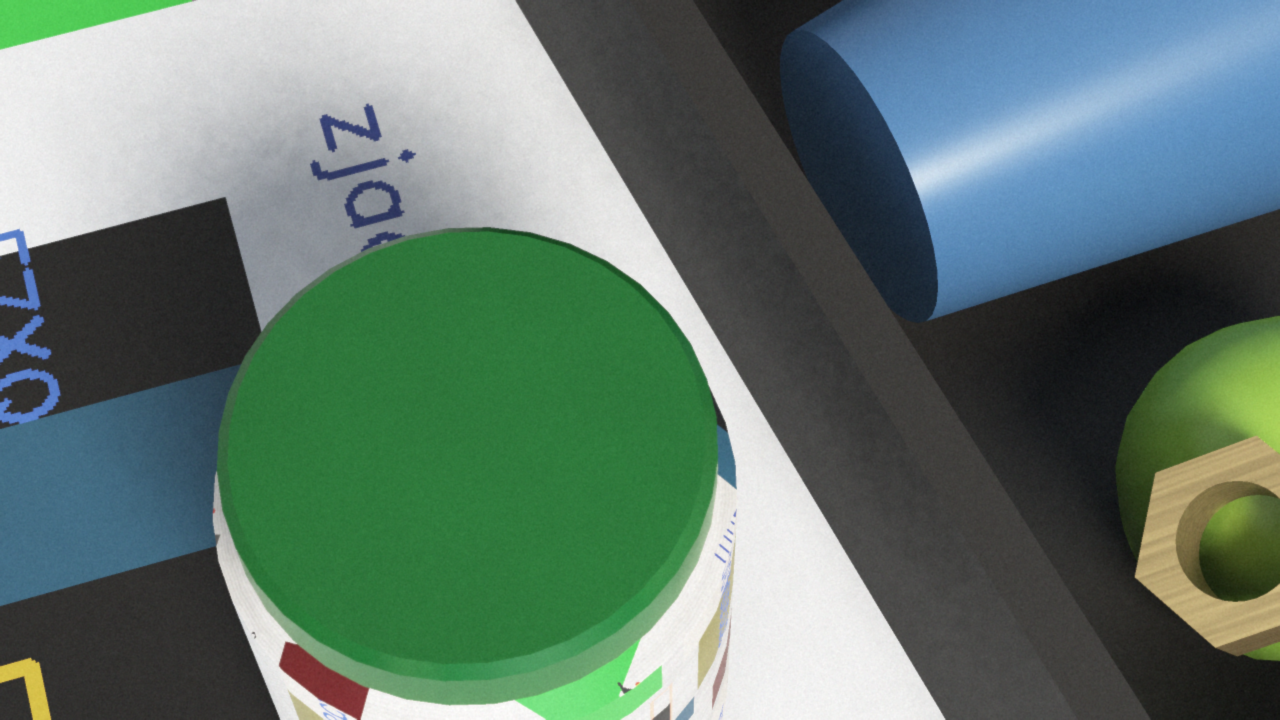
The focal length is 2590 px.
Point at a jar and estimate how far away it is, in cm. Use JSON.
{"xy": [479, 492], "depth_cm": 40.4}
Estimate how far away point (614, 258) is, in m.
0.555
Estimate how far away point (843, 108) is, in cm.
49.7
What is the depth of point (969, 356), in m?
0.540
